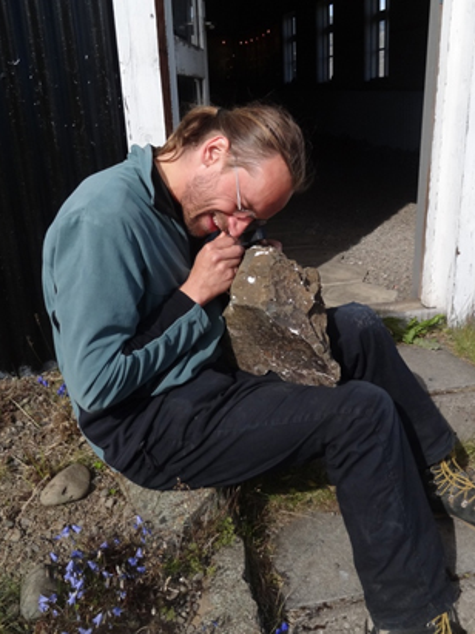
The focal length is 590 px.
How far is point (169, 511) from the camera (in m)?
2.002
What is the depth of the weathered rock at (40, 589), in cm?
177.1
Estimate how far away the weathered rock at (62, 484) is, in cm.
222.9
